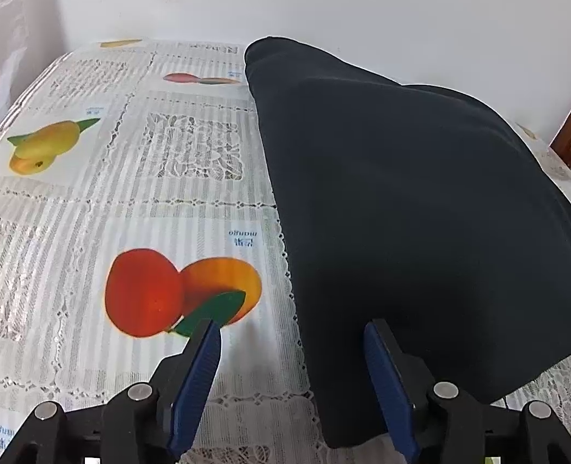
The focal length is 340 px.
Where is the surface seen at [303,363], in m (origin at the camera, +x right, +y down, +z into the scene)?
(0.009, 0.064, 0.157)

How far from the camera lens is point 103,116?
249 millimetres

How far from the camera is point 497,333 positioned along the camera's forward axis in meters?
0.134

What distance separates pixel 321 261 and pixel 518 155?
7.88 inches

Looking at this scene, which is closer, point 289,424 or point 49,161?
point 289,424

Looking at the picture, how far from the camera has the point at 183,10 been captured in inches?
14.55

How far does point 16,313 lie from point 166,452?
138 mm

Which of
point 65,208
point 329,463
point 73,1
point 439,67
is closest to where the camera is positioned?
point 329,463

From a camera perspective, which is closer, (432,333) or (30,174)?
(432,333)

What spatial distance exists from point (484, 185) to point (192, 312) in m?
0.190

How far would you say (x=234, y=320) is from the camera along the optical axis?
16.5cm

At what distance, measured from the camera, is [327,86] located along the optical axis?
224mm

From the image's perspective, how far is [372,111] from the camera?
0.212 meters

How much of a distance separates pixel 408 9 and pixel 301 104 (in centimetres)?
35.4

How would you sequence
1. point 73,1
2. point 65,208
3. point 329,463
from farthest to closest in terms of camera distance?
point 73,1, point 65,208, point 329,463

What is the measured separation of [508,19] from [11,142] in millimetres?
701

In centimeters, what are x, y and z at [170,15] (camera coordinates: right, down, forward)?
(-15.8, -29.4, 37.0)

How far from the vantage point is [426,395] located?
72 mm

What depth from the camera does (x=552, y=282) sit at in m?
0.156

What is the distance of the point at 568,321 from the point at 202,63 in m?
0.420

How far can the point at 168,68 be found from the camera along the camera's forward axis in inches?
12.91

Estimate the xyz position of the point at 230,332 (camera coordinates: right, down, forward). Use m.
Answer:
(-0.027, 0.049, 0.160)

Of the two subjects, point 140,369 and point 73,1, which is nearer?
point 140,369
